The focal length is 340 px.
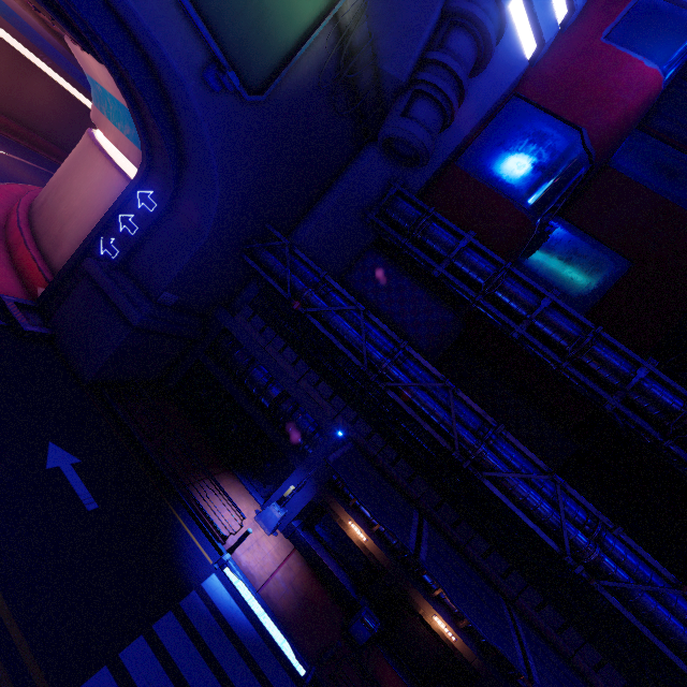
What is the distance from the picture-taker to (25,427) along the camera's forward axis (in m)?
11.6

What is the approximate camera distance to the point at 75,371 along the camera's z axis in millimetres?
15344

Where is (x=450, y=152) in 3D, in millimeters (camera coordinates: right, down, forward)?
(6277, -11198, 20188)

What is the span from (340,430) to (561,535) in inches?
351

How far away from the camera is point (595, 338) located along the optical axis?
53.3ft

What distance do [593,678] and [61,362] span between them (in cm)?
2497

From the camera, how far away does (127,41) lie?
424 inches

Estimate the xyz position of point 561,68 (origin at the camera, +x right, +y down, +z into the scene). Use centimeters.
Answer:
(1272, -1603, 2000)

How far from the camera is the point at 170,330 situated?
1633 centimetres

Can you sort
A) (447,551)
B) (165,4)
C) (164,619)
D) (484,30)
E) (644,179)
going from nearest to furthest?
(165,4) → (164,619) → (447,551) → (484,30) → (644,179)

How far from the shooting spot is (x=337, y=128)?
16.4 metres

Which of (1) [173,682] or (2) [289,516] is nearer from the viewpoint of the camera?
(1) [173,682]

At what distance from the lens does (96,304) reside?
51.0 feet

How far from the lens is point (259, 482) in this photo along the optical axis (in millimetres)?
17719

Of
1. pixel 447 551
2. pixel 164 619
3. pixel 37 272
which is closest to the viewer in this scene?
pixel 164 619

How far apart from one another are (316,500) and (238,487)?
3912 millimetres

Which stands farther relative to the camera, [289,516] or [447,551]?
[289,516]

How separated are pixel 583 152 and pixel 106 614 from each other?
2878 centimetres

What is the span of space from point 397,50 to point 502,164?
30.7 ft

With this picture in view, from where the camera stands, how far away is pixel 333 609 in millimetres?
14828

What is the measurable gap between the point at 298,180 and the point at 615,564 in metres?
20.4

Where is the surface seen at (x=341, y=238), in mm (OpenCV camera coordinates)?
(-93, -6056, 19875)
